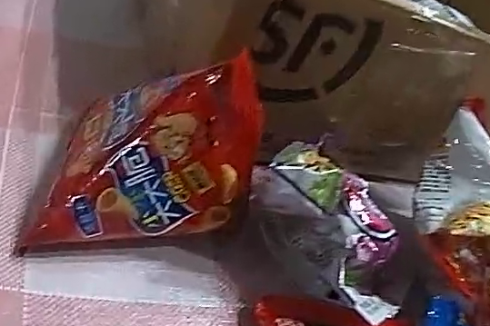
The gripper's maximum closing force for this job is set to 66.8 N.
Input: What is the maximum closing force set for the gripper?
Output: The maximum closing force is set to 66.8 N.
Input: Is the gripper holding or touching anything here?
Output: No gripper is visible in the photo, so nothing can be seen being held.
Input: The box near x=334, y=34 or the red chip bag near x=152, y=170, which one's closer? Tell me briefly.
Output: I'd say the red chip bag.
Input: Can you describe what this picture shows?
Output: A red snack bag and other colorful plastic packages lie on a pink and white checked cloth in front of a brown cardboard box marked SF.
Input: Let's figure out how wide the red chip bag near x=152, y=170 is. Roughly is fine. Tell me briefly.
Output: I'd put it at 7 cm.
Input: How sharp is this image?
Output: Somewhat blurry and grainy
